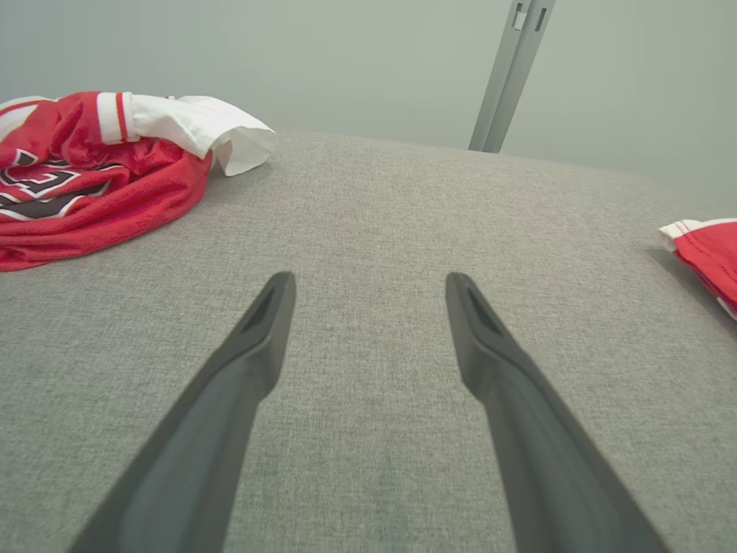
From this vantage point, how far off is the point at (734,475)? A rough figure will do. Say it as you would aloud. Sixteen centimetres.
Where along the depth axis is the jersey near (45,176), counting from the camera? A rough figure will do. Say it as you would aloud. Twenty centimetres.
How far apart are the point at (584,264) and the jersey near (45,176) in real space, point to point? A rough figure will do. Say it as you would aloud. Thirty-four centimetres.
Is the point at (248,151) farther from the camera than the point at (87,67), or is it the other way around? The point at (87,67).
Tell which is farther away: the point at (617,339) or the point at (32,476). The point at (617,339).
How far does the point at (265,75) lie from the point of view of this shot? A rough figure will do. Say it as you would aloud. Fifty-nine centimetres.
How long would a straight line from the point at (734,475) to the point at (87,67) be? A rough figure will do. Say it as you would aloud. Eighty-five centimetres.
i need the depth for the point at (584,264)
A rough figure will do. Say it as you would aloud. Twenty-six centimetres.
